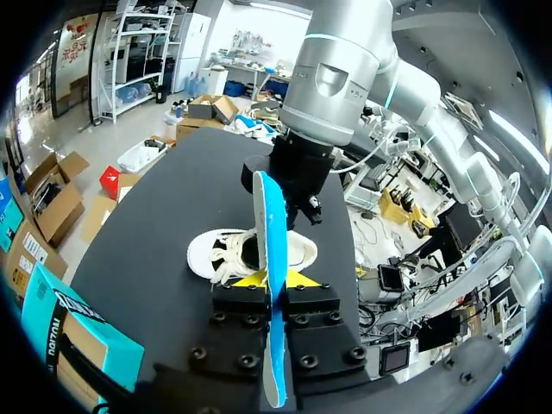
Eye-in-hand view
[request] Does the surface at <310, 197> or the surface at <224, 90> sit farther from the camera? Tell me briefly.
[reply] Looks like the surface at <224, 90>.
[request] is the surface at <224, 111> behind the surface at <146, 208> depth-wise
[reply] yes
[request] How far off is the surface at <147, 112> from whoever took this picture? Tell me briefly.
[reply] About 212 cm from the camera.
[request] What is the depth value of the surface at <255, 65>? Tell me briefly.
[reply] Somewhere near 343 cm.
